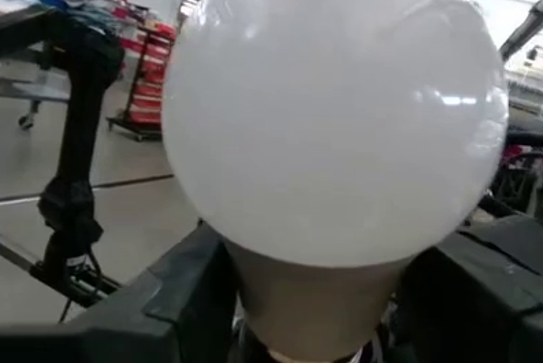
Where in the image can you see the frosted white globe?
<337, 106>
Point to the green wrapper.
No green wrapper in view, so I can't say.
